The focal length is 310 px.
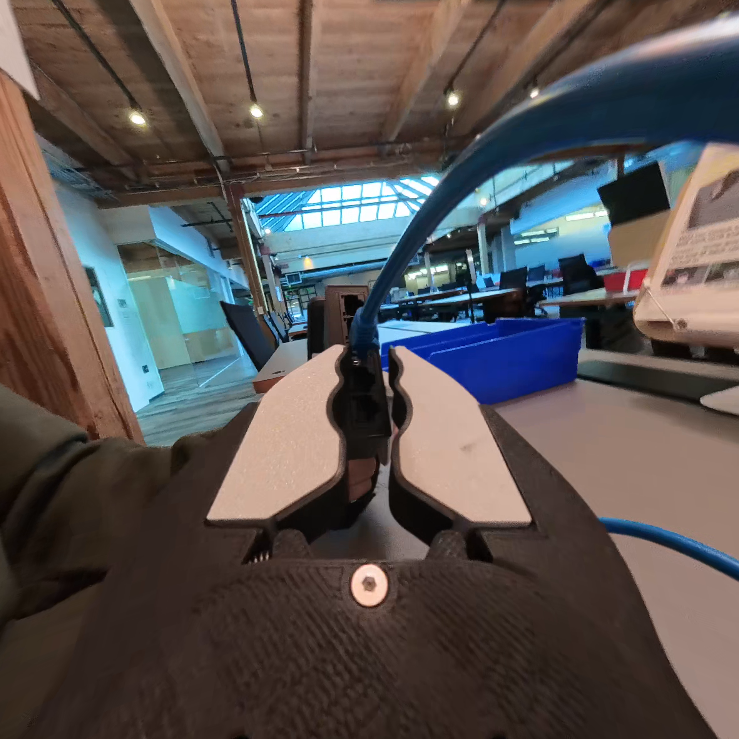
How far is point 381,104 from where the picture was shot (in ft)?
13.628

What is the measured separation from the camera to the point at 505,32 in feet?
10.986

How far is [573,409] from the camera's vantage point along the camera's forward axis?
1.377ft

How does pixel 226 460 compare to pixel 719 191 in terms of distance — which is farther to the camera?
pixel 719 191

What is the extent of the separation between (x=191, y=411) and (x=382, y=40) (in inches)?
178.92

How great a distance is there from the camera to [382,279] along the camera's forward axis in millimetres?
101

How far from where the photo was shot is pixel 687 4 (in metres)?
3.118

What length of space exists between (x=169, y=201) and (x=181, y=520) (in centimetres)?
583.7

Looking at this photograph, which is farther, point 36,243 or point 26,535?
point 36,243

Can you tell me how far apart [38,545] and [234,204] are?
554.7cm

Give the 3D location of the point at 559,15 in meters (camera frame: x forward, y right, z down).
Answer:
(3.065, 1.878, -3.495)

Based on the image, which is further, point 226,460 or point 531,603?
point 226,460

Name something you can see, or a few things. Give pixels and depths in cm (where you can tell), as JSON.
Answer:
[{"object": "blue bin", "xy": [500, 356], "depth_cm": 46.0}, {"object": "clear stand", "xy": [699, 264]}, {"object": "blue ethernet cord", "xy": [440, 208]}]

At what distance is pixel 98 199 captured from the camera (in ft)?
14.025

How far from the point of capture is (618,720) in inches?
1.49

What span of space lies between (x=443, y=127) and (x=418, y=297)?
2.826m

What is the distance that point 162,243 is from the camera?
4.806 meters

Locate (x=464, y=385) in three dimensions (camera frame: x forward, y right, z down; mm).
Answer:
(457, 140, 24)
